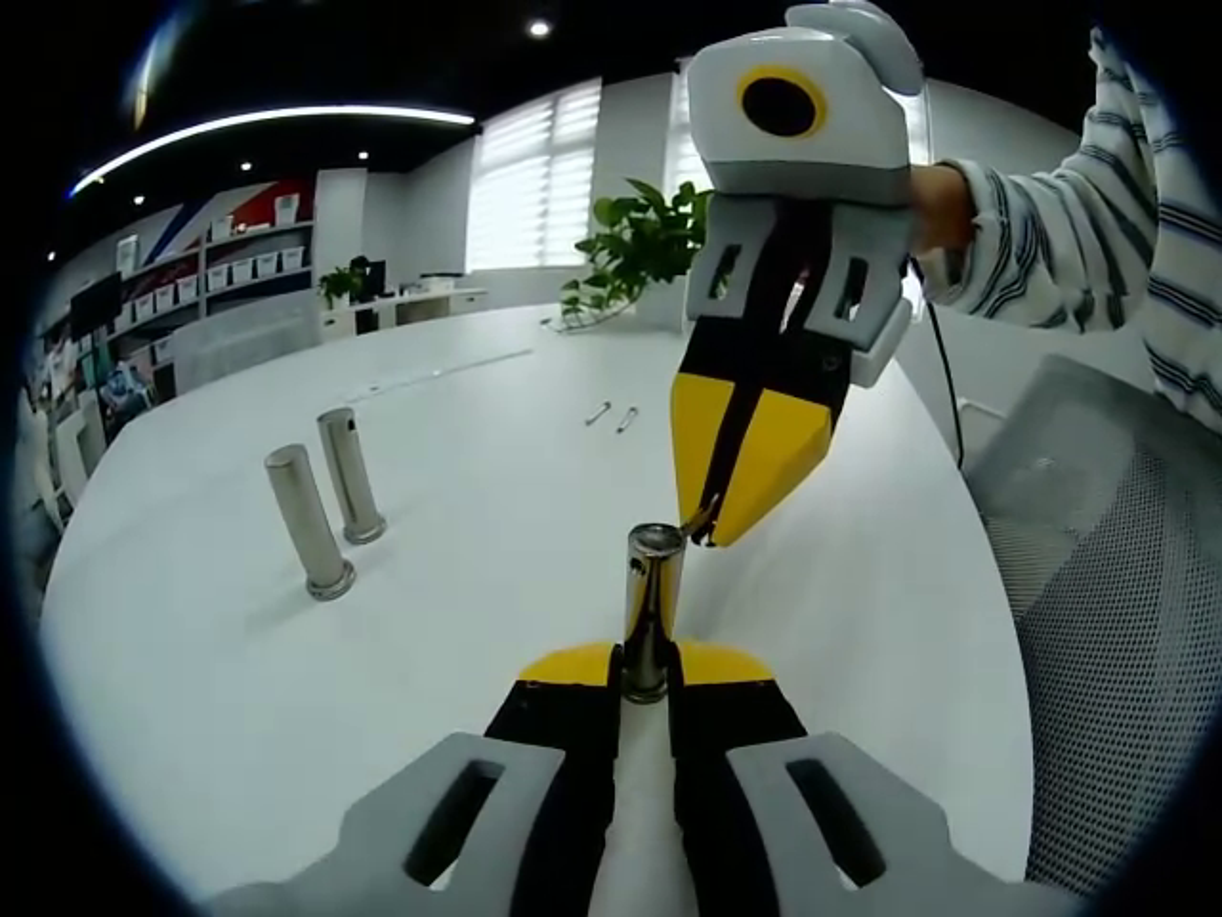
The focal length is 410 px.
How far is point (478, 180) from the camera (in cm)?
319.1
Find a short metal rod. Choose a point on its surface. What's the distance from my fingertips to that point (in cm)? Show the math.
Where the fingertips would meet: pixel (647, 656), depth ~ 11.6 cm
Short metal rod: pixel (655, 545), depth ~ 9.1 cm
Ahead = object depth - fingertip depth = 9.1 - 11.6 = -2.5 cm
Right of the fingertips ~ 0.1 cm
Down from the fingertips ~ -4.1 cm
Distance = sqrt(ahead**2 + right**2 + down**2) = sqrt((-2.5)**2 + 0.1**2 + (-4.1)**2) = 4.8 cm
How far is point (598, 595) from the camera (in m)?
0.157
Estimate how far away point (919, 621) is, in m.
0.142
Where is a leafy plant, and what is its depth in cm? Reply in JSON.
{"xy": [646, 243], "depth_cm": 76.4}
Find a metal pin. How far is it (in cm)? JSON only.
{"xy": [329, 574], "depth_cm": 13.1}
